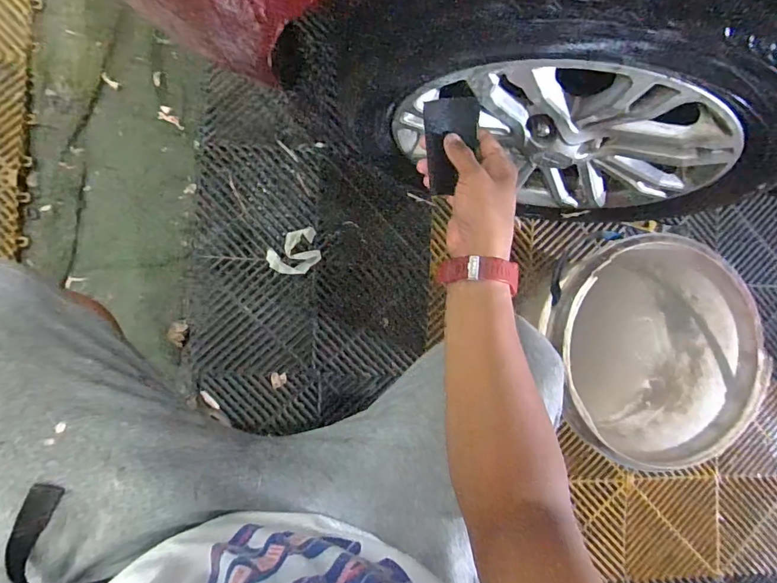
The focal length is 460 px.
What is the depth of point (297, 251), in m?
0.791
